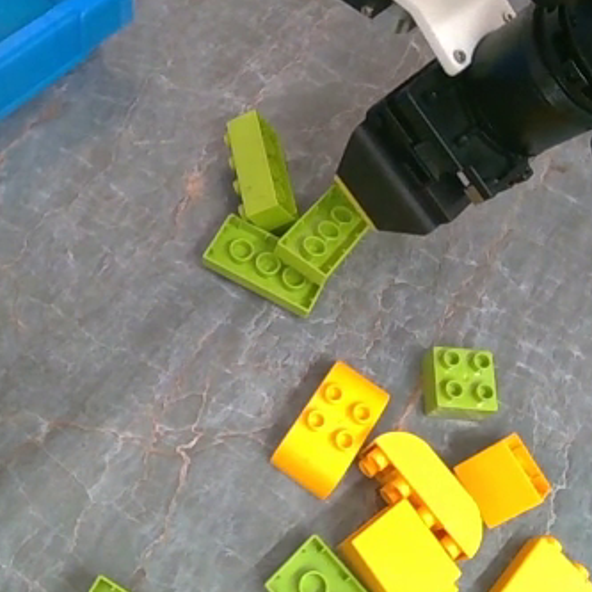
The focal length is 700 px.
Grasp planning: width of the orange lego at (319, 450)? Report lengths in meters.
Probably around 0.031 meters.
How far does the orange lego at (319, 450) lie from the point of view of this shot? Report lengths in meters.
It's 0.325 meters away.
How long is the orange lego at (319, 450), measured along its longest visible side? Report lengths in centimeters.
Probably 5.9 centimeters.
